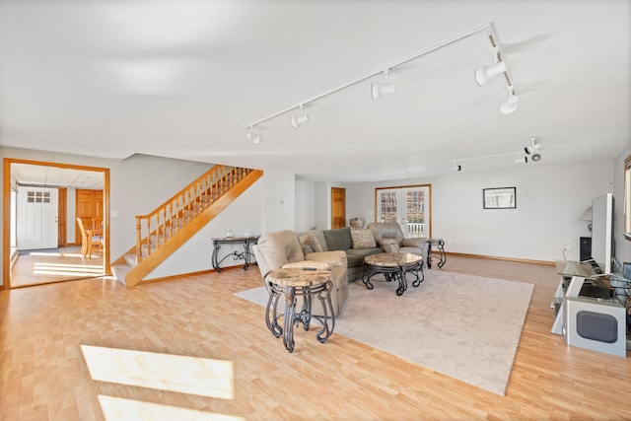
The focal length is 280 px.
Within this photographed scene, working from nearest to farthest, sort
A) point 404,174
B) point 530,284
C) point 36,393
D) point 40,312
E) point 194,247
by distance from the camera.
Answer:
point 36,393 < point 40,312 < point 530,284 < point 194,247 < point 404,174

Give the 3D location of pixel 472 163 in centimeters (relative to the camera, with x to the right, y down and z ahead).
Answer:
(338, -102, 603)

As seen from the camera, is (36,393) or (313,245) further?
(313,245)

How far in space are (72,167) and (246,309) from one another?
4311 millimetres

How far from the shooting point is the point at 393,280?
4.81 m

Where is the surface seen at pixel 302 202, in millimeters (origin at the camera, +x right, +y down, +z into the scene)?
(-438, -259, 9227)

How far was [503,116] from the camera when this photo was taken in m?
3.06

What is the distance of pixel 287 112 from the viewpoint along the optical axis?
291 cm

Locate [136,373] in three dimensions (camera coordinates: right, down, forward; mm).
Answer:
(-1367, 1243, 2143)

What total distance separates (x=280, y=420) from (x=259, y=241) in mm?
1887

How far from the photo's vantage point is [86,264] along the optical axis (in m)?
6.33

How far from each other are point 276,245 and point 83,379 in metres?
1.91

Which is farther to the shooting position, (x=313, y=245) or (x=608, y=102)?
(x=313, y=245)

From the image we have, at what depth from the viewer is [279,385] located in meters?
1.98

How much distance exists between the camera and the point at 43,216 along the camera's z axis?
8.84 metres

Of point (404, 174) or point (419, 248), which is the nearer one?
point (419, 248)

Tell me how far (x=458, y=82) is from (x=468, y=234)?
20.7 feet

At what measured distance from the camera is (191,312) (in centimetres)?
343

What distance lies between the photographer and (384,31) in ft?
5.17

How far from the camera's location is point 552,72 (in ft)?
6.81

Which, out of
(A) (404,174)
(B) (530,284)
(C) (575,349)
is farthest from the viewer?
(A) (404,174)

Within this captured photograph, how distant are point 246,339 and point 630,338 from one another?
3.47 m

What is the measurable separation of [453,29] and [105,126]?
373 centimetres
